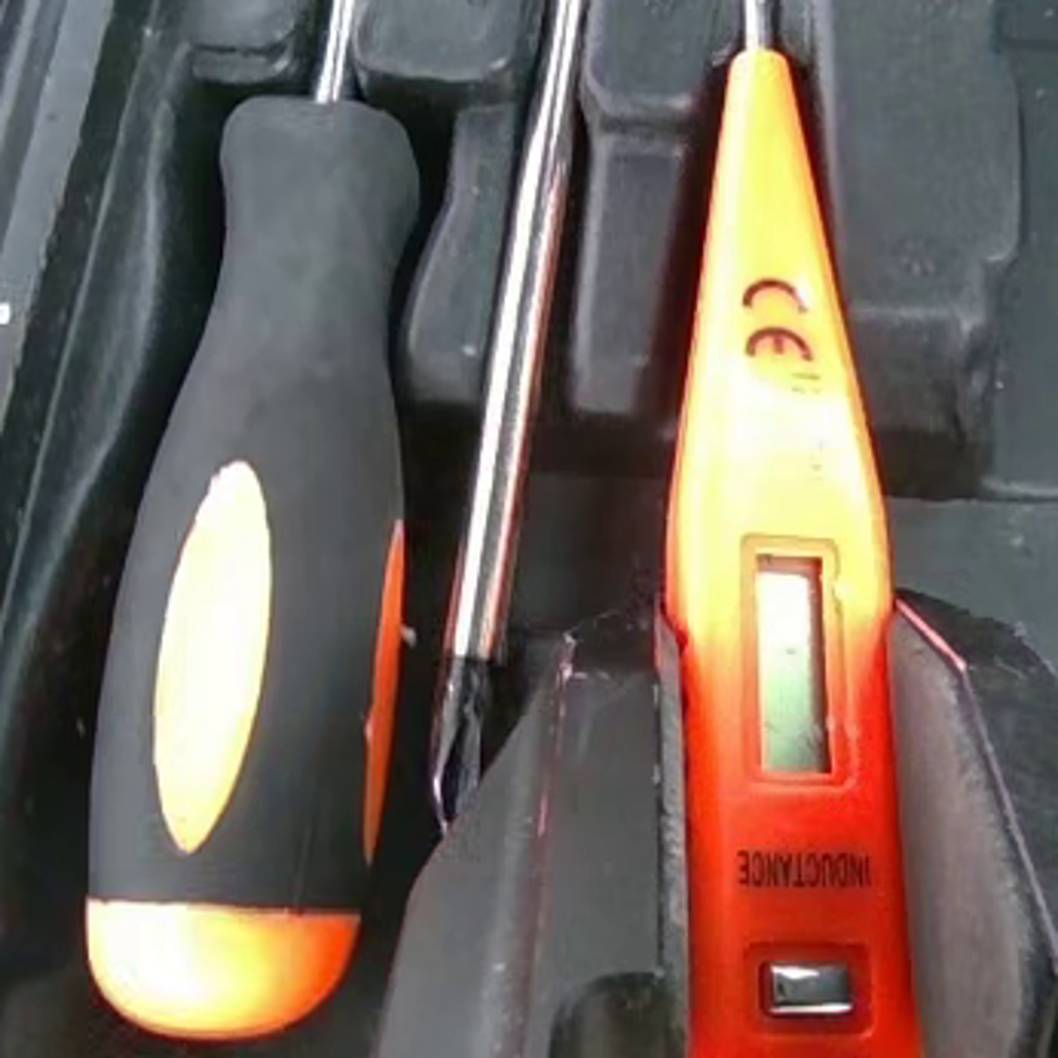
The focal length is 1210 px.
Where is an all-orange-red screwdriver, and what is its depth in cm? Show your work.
Pixel: (765, 600)
Opposite edges: (667, 598), (890, 591)
Apparent size = √((890 - 667)² + (598 - 591)²) = 223 px
Actual size ≈ 1.7 cm
Depth = focal length · actual size / apparent size = 1210 · 1.7 / 223 = 9.2 cm
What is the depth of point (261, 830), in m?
0.092
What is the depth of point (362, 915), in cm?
10.1
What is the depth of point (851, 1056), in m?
0.080
